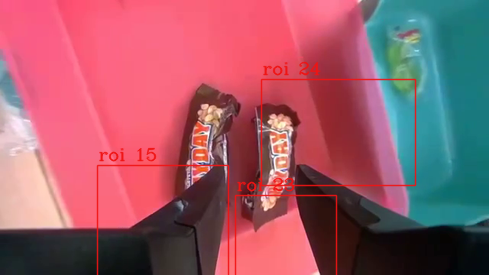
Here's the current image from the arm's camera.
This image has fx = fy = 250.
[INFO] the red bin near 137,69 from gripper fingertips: 13 centimetres
